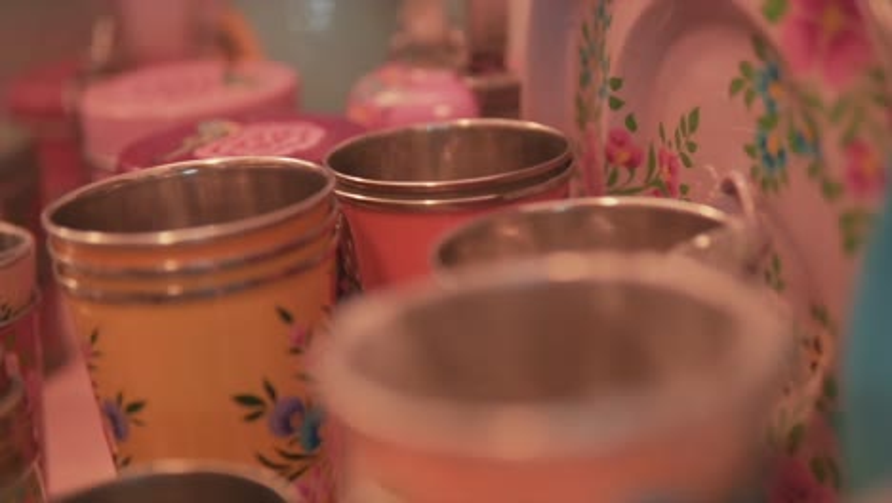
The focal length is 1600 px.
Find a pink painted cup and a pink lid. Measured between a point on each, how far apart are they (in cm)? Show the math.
Pink painted cup: pixel (439, 185), depth ~ 46.7 cm
Pink lid: pixel (243, 140), depth ~ 60.3 cm
Difference in the image plane ~ 7.8 cm
Depth difference = 60.3 - 46.7 = 13.6 cm
Distance = sqrt(difference in the image plane**2 + depth difference**2) = sqrt(7.8**2 + 13.6**2) = 15.7 cm
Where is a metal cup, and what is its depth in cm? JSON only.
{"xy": [578, 231], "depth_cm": 41.9}
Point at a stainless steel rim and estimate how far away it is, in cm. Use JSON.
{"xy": [559, 412], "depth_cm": 31.9}
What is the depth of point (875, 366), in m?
0.341
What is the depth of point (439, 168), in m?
0.538
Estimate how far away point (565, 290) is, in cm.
35.7
